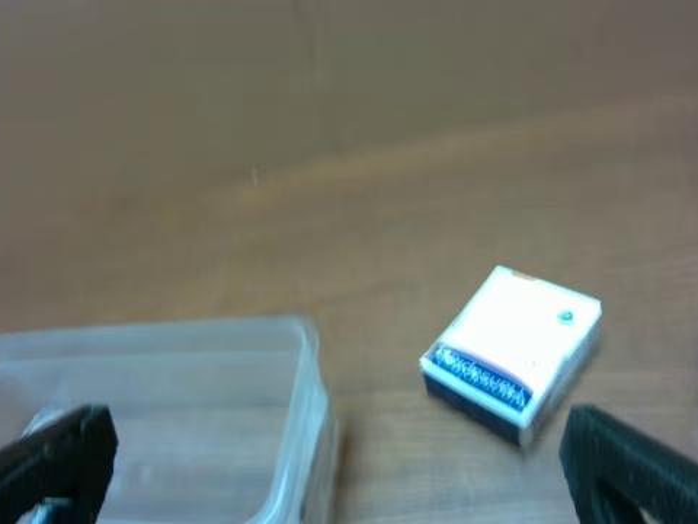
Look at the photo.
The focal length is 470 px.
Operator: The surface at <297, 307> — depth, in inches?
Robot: 17.8in from the camera.
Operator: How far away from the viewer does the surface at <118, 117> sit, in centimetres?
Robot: About 61.2cm.
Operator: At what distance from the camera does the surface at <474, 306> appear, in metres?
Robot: 0.357m, roughly.
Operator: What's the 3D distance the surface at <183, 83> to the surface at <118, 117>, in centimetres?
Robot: I'd say 11.0cm.
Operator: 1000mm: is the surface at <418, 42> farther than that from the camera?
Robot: nope
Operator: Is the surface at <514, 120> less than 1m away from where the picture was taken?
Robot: yep
